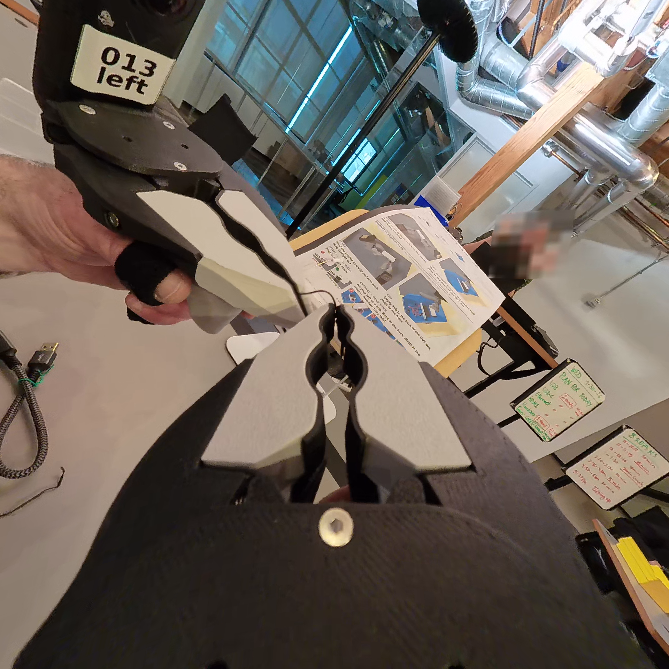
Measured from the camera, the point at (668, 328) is 3.30 meters away.
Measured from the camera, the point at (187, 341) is 0.44 meters away.
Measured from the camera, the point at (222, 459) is 0.06 meters away.
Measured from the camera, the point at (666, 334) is 3.31 meters away.
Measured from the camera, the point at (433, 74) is 3.43 meters away.
